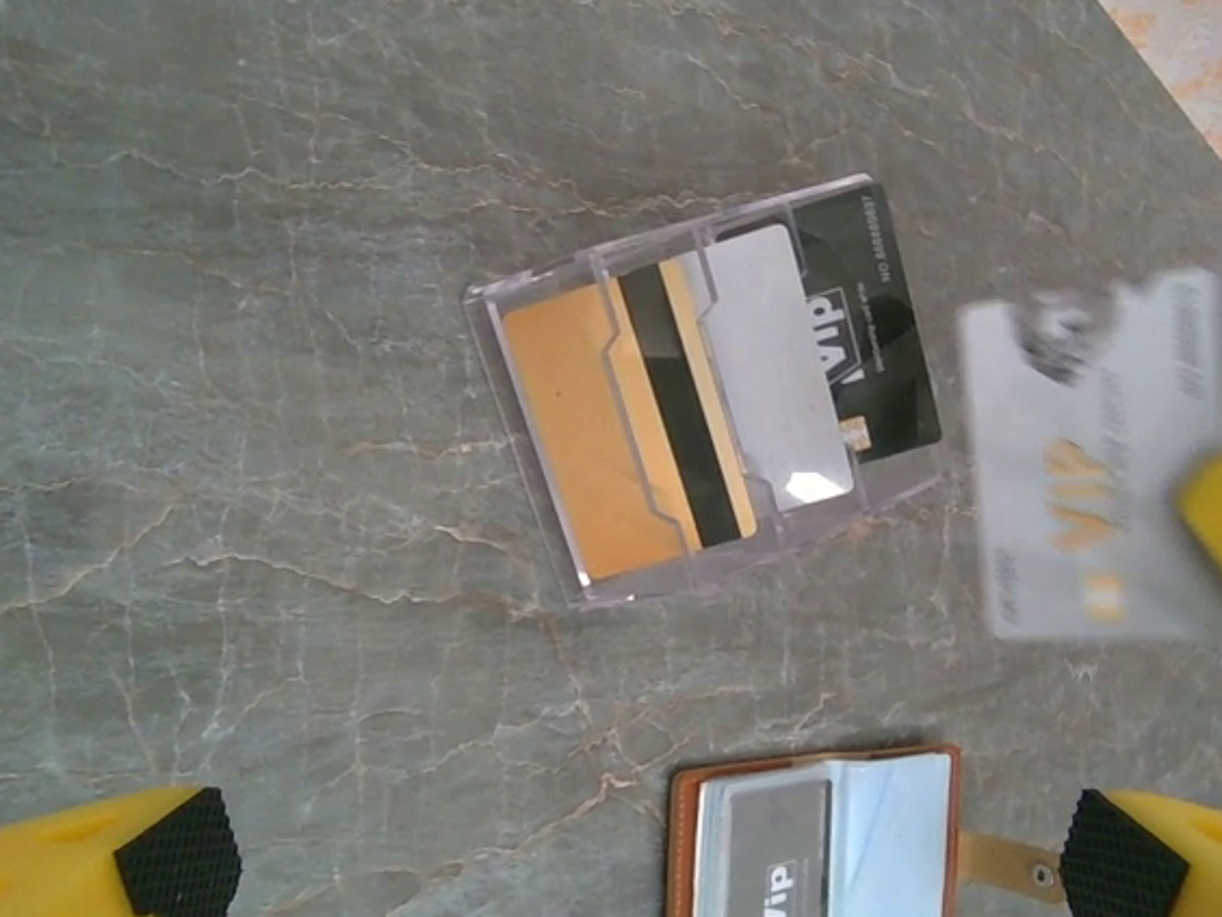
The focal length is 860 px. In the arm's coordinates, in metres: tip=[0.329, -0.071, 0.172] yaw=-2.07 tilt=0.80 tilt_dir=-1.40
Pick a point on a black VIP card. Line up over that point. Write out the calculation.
Black VIP card: pixel (768, 905)
Going straight down, the gripper lands at: (269, 657)
Gap right in the picture: about 0.167 m
Gap up in the picture: about -0.107 m
Picture right, in the arm's axes = (cos(yaw), sin(yaw)) = (cos(-2.07), sin(-2.07)) = (-0.479, -0.878)
Picture up, in the arm's axes = (-sin(yaw), cos(yaw)) = (0.878, -0.479)
Move = gap right * picture right + gap up * picture up = 0.167 * (-0.479, -0.878) + (-0.107) * (0.878, -0.479) = (-0.174, -0.095) m
Goal = tip + move = (0.329, -0.071) + (-0.174, -0.095) = (0.155, -0.166) m
Length of the move = sqrt((-0.174)^2 + (-0.095)^2) = 0.198 m
Lined up already (within 0.02 m)? 0.198 >= 0.02, so no
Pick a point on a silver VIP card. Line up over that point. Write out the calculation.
Silver VIP card: pixel (1093, 491)
Going straight down, the gripper lands at: (269, 657)
Gap right in the picture: about 0.154 m
Gap up in the picture: about 0.039 m
Picture right, in the arm's axes = (cos(yaw), sin(yaw)) = (cos(-2.07), sin(-2.07)) = (-0.479, -0.878)
Picture up, in the arm's axes = (-sin(yaw), cos(yaw)) = (0.878, -0.479)
Move = gap right * picture right + gap up * picture up = 0.154 * (-0.479, -0.878) + 0.039 * (0.878, -0.479) = (-0.040, -0.154) m
Goal = tip + move = (0.329, -0.071) + (-0.040, -0.154) = (0.289, -0.225) m
Length of the move = sqrt((-0.040)^2 + (-0.154)^2) = 0.159 m
Lined up already (within 0.02 m)? 0.159 >= 0.02, so no
